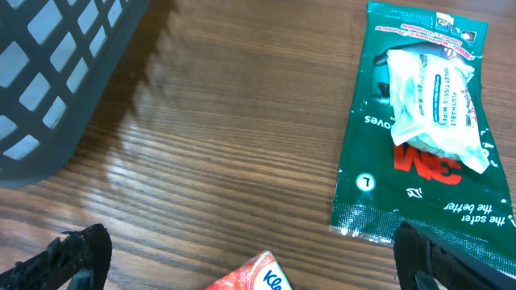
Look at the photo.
Q: Move the end effector until it points at the red-and-white packet seen at <259, 276> — how far in each direction, sideways and vertical?
A: right 1 millimeter, down 82 millimeters
Q: Forward distance along the gripper's axis, fingertips to the red-and-white packet seen at <259, 276>?
A: 46 millimeters
